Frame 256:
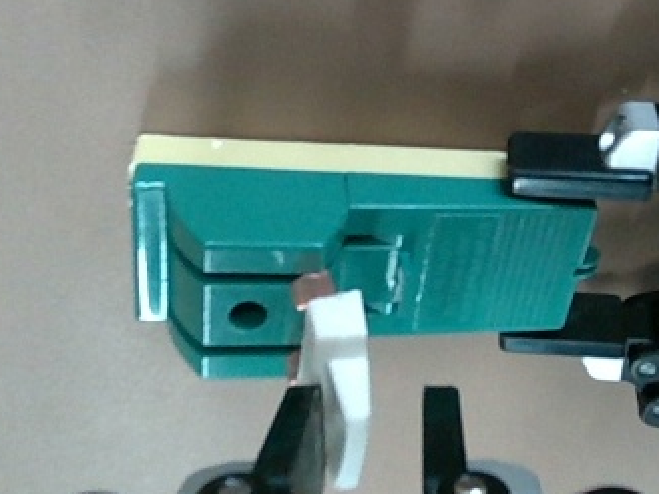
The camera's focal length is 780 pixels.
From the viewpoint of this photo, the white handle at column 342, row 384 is 157 millimetres away.
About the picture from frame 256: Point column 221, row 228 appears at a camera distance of 179 millimetres.
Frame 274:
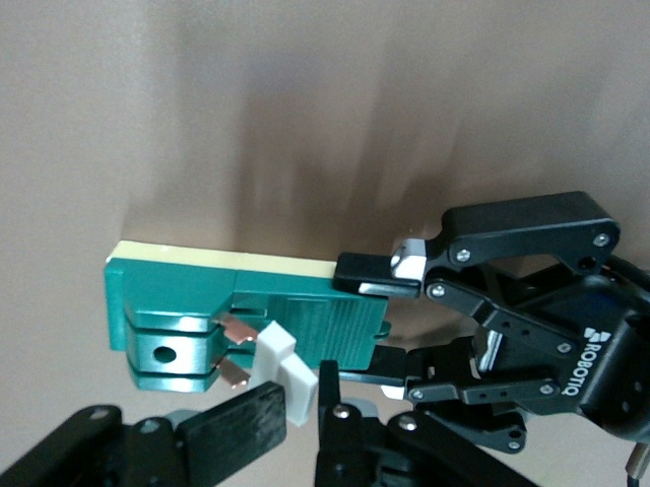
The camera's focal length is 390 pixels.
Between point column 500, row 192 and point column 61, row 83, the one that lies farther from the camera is point column 500, row 192.
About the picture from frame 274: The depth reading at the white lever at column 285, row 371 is 139 millimetres.
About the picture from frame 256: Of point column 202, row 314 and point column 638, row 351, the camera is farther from point column 638, row 351.
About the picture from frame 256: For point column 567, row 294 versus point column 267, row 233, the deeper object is point column 567, row 294.
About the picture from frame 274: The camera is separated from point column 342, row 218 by 182 millimetres.
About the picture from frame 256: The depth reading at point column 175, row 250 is 185 millimetres.
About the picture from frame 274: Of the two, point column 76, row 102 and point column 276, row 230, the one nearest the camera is point column 76, row 102.
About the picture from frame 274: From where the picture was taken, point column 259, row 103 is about 154 millimetres away.
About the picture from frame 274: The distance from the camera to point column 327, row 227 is 184 millimetres.
